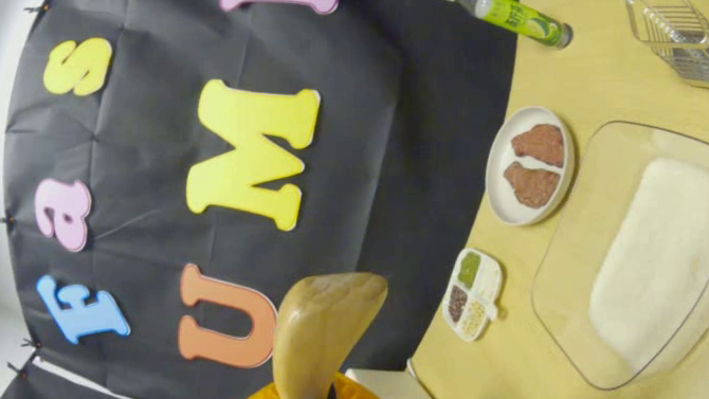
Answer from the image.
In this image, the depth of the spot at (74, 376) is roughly 26.3 inches.
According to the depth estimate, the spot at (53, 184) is 28.4 inches from the camera.
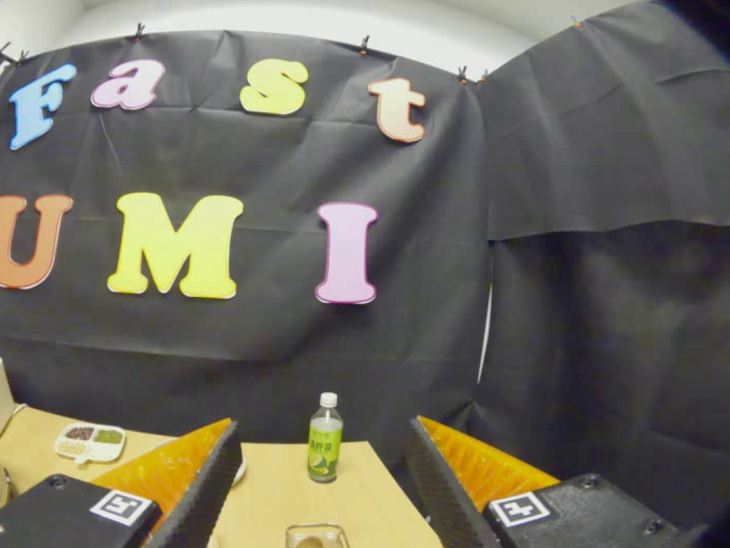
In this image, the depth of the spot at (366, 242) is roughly 36.8 inches.
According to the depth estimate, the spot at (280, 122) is 35.2 inches from the camera.
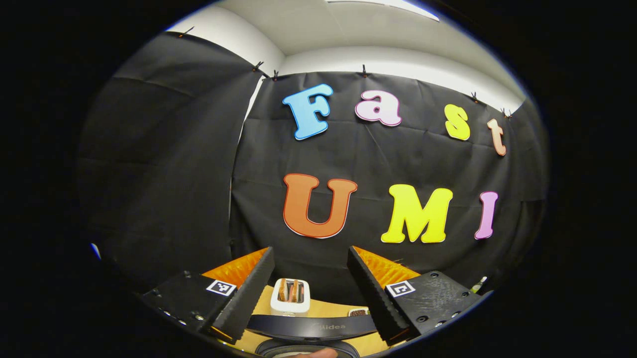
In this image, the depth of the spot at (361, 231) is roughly 23.6 inches.
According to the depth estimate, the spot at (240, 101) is 26.2 inches from the camera.
